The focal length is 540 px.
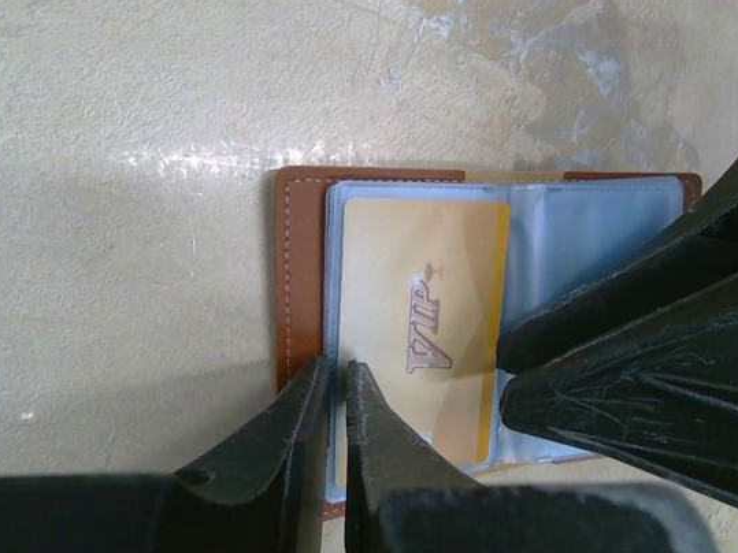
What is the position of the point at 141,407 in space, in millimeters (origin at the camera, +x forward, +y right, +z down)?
(134, -58, 33)

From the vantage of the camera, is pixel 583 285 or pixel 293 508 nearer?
pixel 293 508

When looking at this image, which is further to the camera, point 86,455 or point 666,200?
point 666,200

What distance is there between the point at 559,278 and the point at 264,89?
0.109m

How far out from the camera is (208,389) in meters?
0.141

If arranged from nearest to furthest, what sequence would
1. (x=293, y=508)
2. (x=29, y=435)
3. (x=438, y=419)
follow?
(x=293, y=508) < (x=29, y=435) < (x=438, y=419)

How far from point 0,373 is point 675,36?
24.9 cm

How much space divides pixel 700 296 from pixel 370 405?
8.3cm

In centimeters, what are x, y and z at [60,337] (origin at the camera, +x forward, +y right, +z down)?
(12.4, -7.2, 1.4)

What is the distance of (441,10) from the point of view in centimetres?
15.9

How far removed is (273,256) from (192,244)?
0.84 inches

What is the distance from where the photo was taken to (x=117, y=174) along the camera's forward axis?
4.94 inches

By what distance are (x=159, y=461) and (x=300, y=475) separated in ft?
0.196

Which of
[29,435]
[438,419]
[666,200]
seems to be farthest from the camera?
[666,200]

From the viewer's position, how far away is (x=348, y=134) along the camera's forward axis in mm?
150

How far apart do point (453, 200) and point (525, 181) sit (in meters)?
0.038

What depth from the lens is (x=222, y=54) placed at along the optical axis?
0.133 m

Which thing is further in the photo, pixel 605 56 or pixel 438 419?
pixel 605 56

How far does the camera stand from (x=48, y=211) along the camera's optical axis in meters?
0.120

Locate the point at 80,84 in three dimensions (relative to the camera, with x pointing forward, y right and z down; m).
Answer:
(0.120, -0.066, -0.044)

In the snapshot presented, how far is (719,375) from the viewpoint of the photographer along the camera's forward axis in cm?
12.3

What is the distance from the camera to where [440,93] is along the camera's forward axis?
16.2cm

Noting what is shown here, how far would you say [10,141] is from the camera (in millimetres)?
115
